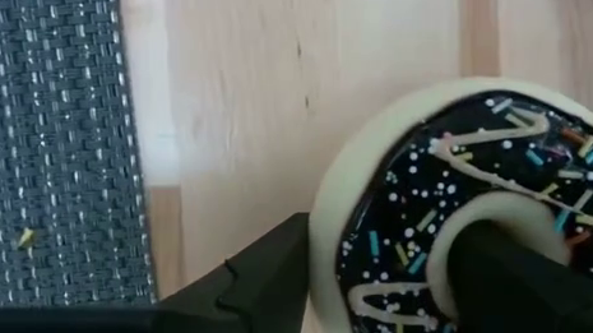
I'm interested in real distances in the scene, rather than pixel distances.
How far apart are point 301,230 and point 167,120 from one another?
45mm

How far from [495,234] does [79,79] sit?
10.6cm

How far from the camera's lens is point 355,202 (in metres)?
0.083

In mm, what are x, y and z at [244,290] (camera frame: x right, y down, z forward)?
(-8, 19, 67)

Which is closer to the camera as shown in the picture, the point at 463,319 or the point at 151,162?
the point at 463,319

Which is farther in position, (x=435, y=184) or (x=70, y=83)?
(x=70, y=83)

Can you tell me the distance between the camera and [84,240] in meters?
0.113

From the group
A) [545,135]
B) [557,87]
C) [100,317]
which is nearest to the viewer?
[100,317]

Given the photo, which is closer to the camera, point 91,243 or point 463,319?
point 463,319

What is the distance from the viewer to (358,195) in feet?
0.271

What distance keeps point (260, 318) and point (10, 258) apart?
82 mm

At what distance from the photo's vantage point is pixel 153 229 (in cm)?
11.2

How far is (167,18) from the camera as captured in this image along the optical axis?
0.107m

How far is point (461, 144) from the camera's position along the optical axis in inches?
3.11

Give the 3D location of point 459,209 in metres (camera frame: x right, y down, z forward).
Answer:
(0.033, 0.009, 0.079)

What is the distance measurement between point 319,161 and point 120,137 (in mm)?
51

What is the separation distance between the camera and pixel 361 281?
8.1cm

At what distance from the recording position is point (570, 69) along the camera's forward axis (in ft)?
0.334

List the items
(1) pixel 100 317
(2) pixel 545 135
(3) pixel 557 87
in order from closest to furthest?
(1) pixel 100 317, (2) pixel 545 135, (3) pixel 557 87

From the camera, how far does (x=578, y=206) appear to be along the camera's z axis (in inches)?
3.08

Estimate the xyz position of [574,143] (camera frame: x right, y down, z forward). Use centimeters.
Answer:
(5.7, -0.5, 7.8)
